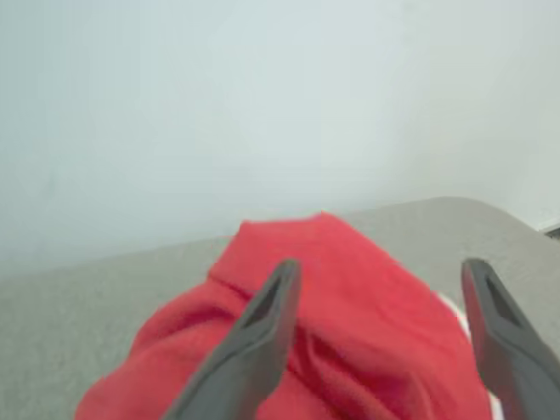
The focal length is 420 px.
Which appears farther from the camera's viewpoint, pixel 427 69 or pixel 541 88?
pixel 541 88

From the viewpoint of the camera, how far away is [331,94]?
51.9 centimetres

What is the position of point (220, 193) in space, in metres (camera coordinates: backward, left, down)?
(-0.501, 0.065, -0.017)

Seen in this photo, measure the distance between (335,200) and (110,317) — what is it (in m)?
0.37

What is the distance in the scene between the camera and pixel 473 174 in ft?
2.41

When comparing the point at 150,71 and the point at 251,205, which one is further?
the point at 251,205

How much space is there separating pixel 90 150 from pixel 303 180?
23.8 cm

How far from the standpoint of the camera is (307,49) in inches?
18.99

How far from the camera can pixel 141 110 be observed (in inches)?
16.88

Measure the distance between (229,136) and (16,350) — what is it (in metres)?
0.29

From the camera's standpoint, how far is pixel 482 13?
0.58 metres

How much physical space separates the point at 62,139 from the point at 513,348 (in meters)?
0.42

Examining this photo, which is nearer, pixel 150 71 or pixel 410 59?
pixel 150 71

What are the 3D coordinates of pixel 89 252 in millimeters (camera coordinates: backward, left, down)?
(-455, 186, 44)

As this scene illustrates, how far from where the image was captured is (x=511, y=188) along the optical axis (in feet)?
2.70

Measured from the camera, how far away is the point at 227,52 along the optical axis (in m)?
0.44

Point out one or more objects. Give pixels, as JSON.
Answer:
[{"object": "garment", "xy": [359, 396]}]

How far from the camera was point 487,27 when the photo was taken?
0.60 meters
